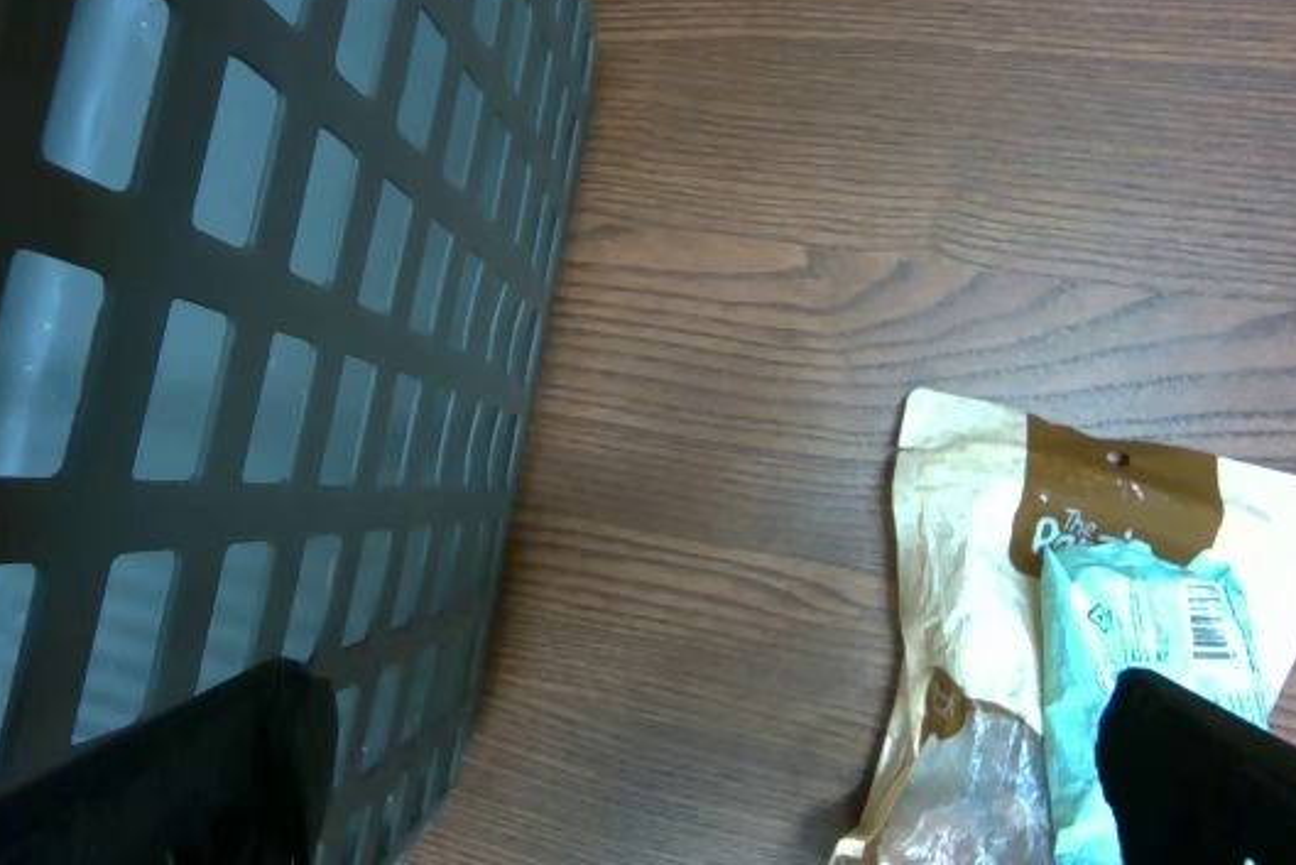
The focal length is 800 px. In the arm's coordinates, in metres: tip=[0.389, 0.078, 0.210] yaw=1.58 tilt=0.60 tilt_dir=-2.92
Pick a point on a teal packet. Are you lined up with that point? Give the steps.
Teal packet: at (1142, 611)
Spot straight below the gripper: (776, 583)
Gap right in the picture: about 0.116 m
Gap up in the picture: about -0.004 m
Picture right, in the arm's axes = (cos(yaw), sin(yaw)) = (cos(1.58), sin(1.58)) = (-0.009, 1.000)
Picture up, in the arm's axes = (-sin(yaw), cos(yaw)) = (-1.000, -0.009)
Move = gap right * picture right + gap up * picture up = 0.116 * (-0.009, 1.000) + (-0.004) * (-1.000, -0.009) = (0.003, 0.116) m
Target = tip + move = (0.389, 0.078) + (0.003, 0.116) = (0.392, 0.194) m
Distance to move = sqrt(0.003^2 + 0.116^2) = 0.116 m
Lined up (within 0.02 m)? 0.116 >= 0.02, so no
